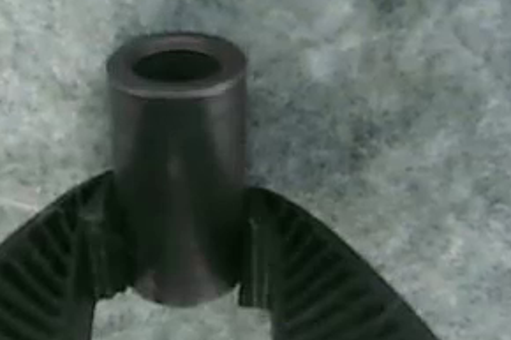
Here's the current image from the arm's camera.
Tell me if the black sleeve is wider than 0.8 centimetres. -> Yes
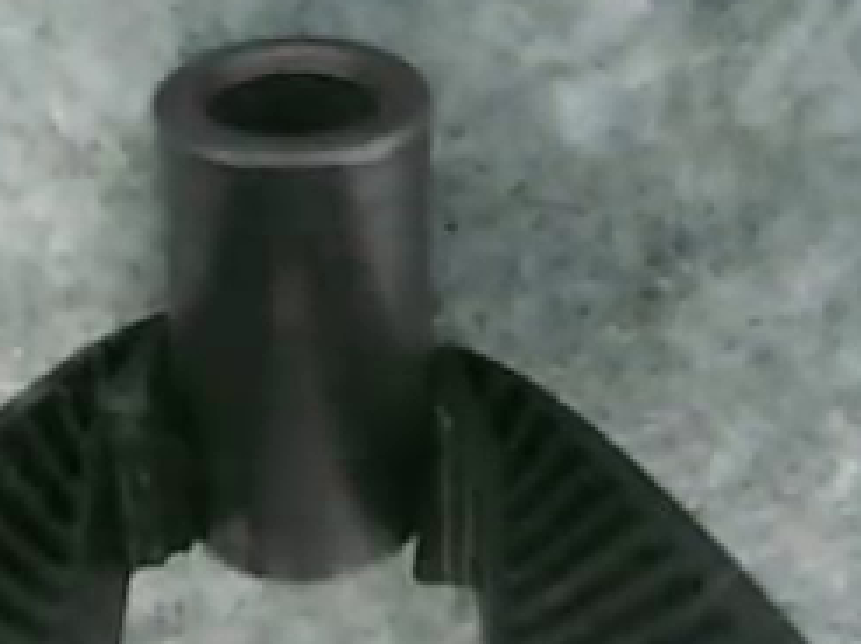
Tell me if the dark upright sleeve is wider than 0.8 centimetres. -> Yes
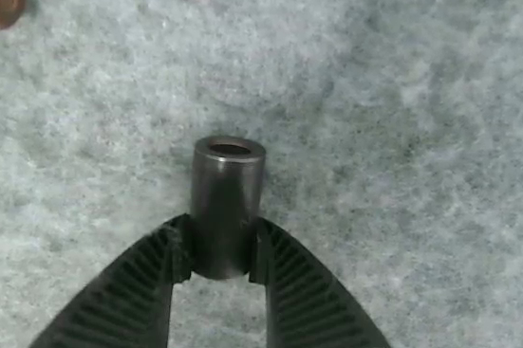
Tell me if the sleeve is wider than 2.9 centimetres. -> No
